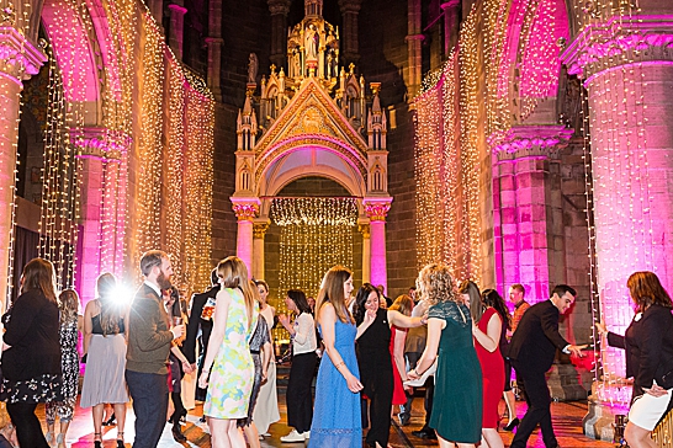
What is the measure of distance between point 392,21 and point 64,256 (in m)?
11.4

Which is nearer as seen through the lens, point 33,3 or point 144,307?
point 144,307

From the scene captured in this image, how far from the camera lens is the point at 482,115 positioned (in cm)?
1175

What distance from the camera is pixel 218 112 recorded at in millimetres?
17140

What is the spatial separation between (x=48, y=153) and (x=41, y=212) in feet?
6.66

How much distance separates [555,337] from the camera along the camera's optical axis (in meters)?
5.45

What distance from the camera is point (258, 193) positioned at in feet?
53.2

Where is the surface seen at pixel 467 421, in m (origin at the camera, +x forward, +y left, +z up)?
(4.00, -0.77, -1.17)

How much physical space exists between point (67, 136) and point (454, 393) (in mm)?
8970

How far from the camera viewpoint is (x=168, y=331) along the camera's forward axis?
3.81 meters

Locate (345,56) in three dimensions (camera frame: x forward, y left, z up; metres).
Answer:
(18.17, -0.23, 4.54)

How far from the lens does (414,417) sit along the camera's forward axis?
818 cm

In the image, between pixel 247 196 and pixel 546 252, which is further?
pixel 247 196

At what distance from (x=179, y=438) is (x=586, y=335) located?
25.0 ft

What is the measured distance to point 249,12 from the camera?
18660mm

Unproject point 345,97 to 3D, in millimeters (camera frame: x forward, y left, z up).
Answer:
(16595, -209, 3114)

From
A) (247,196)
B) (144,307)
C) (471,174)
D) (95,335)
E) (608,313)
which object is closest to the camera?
(144,307)

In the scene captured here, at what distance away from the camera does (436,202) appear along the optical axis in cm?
1486

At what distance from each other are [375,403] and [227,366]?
166cm

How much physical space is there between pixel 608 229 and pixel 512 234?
4.15 meters

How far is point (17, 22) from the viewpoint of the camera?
7366 millimetres

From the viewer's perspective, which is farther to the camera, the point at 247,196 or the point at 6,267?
the point at 247,196

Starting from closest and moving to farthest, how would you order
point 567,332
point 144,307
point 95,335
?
point 144,307, point 95,335, point 567,332
